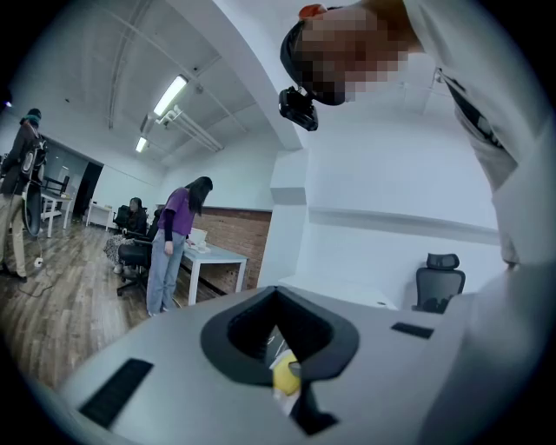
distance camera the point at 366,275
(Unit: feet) Around 3.5ft.
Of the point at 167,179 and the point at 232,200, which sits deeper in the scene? The point at 167,179.
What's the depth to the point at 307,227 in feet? Around 4.6ft.
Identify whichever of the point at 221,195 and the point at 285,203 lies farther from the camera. The point at 221,195.
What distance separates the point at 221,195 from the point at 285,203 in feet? Around 4.1ft.
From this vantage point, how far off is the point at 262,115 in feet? Around 6.3ft.
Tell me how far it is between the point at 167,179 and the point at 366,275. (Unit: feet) Around 19.8ft.
